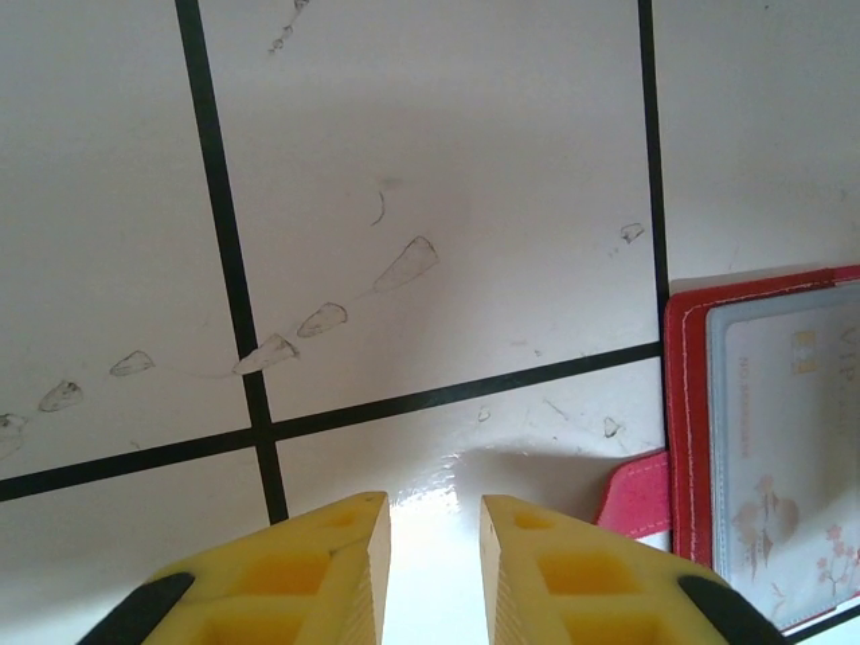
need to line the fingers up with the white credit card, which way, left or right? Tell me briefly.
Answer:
Right, that's it.
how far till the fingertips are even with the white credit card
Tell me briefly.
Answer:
Looks like 0.051 meters.
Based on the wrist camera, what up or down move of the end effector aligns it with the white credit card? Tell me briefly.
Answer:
0.001 meters up.
